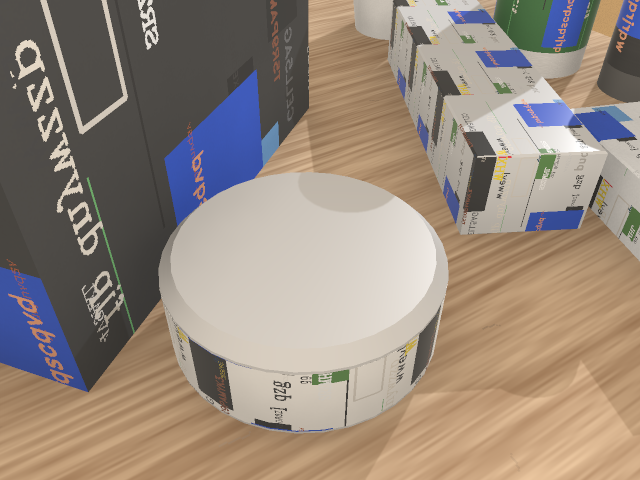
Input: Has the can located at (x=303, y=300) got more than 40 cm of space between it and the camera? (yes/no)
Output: no
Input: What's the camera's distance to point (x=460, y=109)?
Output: It's roughly 23.4 cm from the lens.
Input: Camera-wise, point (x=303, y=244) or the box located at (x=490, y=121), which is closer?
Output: Closer: point (x=303, y=244)
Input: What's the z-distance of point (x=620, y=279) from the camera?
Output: Looks like 21.3 cm.
